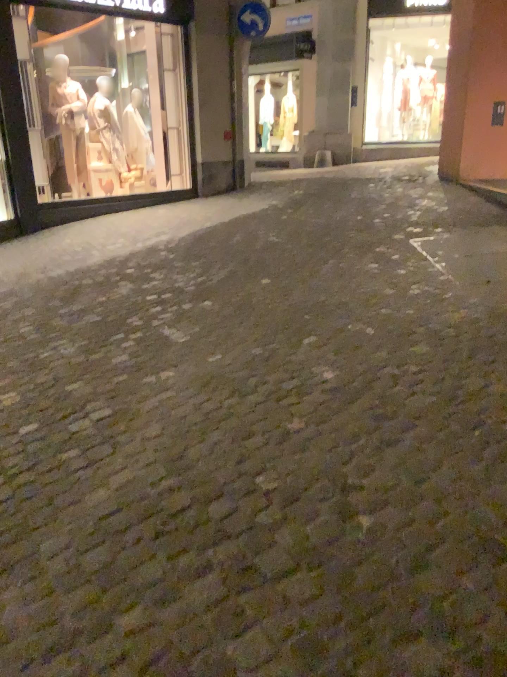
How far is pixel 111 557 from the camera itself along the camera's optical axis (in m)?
1.75

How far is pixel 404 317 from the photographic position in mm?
3396

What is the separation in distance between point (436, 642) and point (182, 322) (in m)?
2.67

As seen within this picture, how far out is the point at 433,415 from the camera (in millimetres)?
2311

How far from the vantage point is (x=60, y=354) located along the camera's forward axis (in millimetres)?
3484

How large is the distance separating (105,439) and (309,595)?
1.24 meters

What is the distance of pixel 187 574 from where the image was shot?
166 cm

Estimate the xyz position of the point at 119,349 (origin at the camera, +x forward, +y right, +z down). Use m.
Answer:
(3.44, -0.82, 0.11)

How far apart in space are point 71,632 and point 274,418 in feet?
3.89

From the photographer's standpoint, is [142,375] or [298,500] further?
[142,375]

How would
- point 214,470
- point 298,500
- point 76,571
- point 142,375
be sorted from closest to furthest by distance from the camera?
point 76,571 → point 298,500 → point 214,470 → point 142,375

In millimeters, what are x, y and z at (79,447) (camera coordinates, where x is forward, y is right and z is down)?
(2412, -748, 500)

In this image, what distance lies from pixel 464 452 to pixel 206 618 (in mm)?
1109

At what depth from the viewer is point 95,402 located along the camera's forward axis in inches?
111

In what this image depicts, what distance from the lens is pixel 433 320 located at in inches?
130

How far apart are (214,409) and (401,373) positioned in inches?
36.2

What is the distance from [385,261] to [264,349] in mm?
1859

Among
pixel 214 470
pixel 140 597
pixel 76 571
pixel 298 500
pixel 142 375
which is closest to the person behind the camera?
pixel 140 597

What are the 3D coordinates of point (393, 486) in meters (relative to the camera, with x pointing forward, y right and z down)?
(1.91, 0.48, 0.53)

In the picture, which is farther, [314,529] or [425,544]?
[314,529]

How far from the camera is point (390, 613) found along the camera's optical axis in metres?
1.45

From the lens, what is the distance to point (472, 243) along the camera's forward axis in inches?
192
